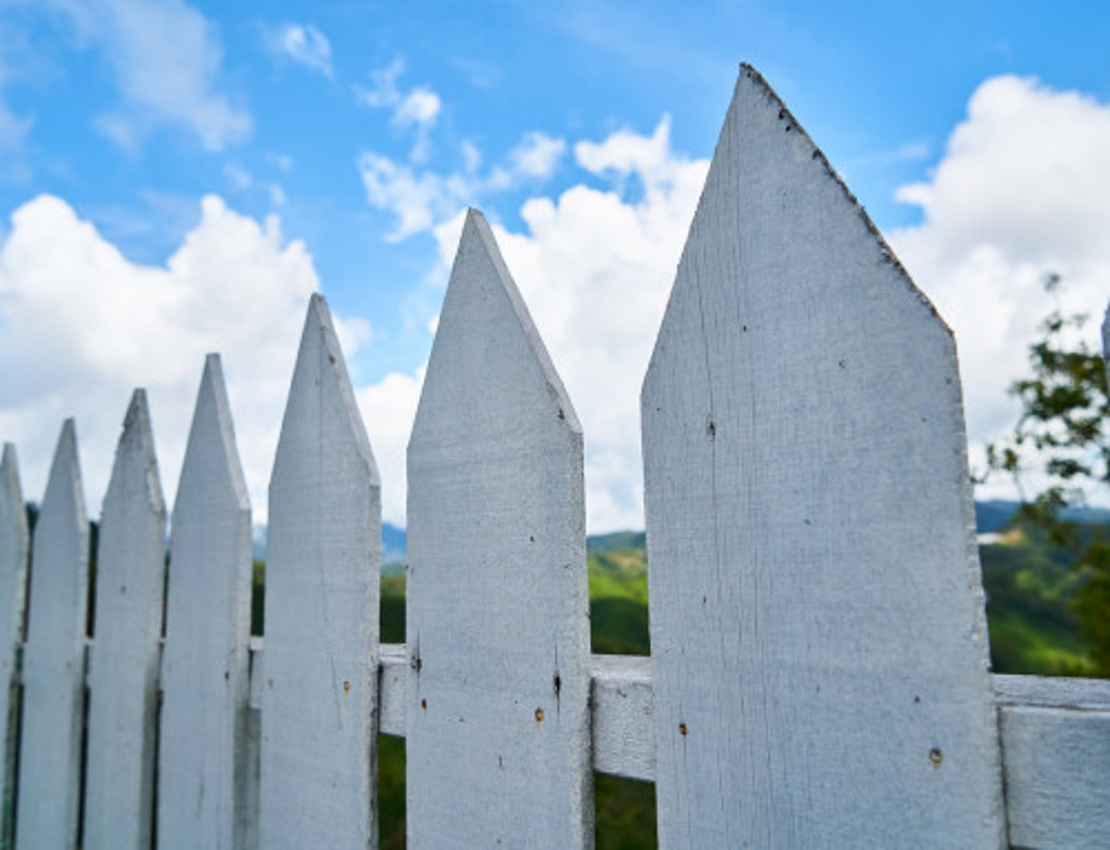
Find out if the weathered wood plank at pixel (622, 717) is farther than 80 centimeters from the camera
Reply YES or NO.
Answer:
NO
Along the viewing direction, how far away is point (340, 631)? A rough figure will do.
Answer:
69 centimeters
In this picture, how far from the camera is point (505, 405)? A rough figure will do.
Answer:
59 centimeters
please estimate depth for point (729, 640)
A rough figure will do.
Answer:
49 centimeters
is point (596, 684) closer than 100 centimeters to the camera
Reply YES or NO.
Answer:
YES
